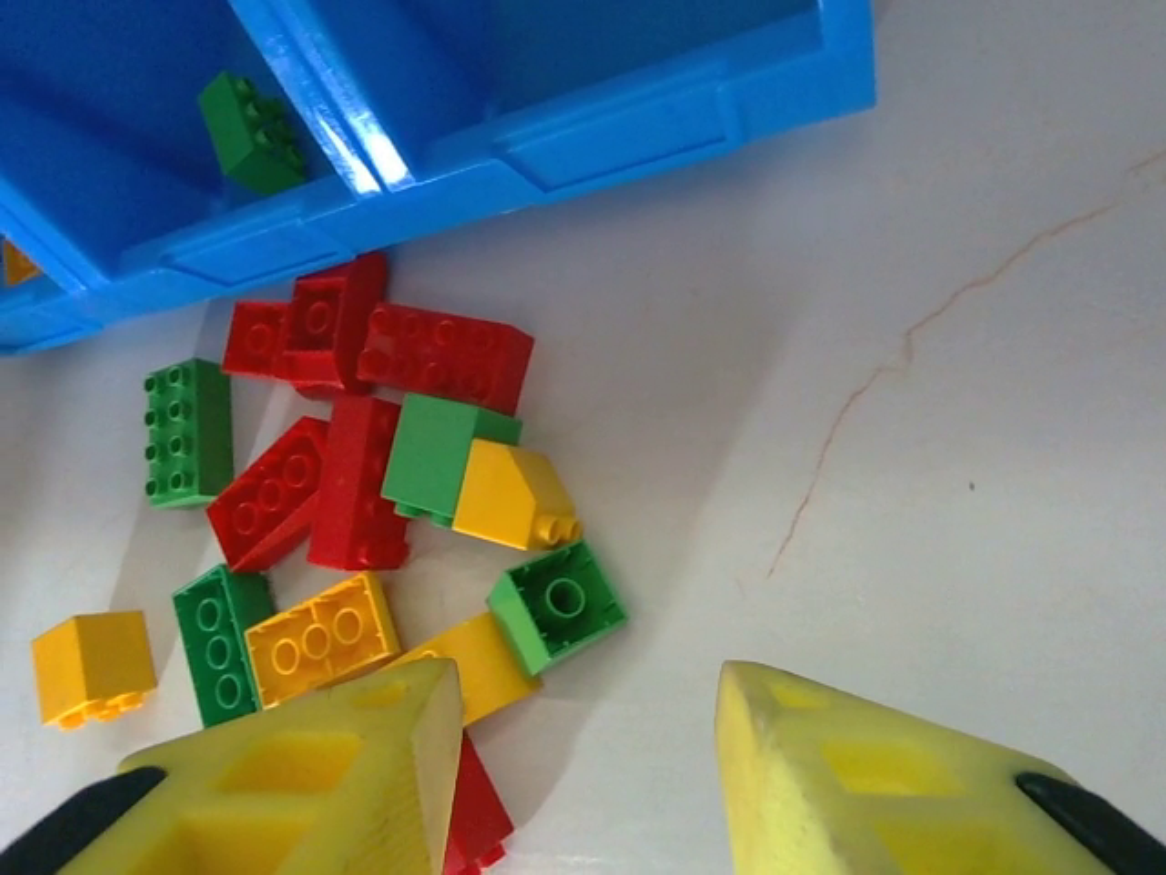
The green lego @ [556, 602] doesn't move. Which way, right or left, does the yellow lego @ [92, 660] need to travel in the image to reach it?
(A) right
(B) left
(A) right
Looking at this image, is the small green brick @ [439, 429] placed to the right or the left of the yellow lego @ [92, 660]?
(A) left
(B) right
(B) right
On the screen, to get to the yellow lego @ [92, 660], which vertical direction does the small green brick @ [439, 429] need to take?
(A) up
(B) down
(B) down
In the image, is the small green brick @ [439, 429] up or down from the green lego @ [556, 602]?
(A) down
(B) up
(B) up
Does the green lego @ [556, 602] measure under 5.2 centimetres across?
(A) Yes
(B) No
(A) Yes
